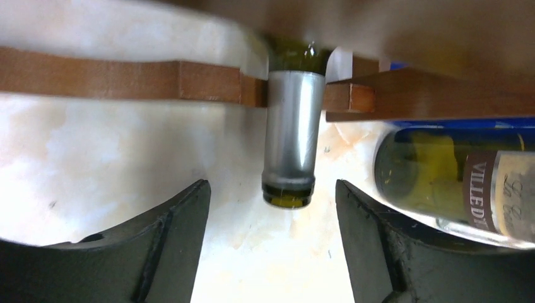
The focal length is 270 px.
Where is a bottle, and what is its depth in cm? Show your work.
Pixel: (455, 173)
Endpoints: (454, 221), (455, 129)
Apparent size = √((455 - 454)² + (221 - 129)²) = 92 px
True size ≈ 6.6 cm
Depth = focal length × true size / apparent size = 270 × 6.6 / 92 = 19.4 cm
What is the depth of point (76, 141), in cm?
12.2
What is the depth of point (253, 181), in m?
0.17
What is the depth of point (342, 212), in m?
0.14
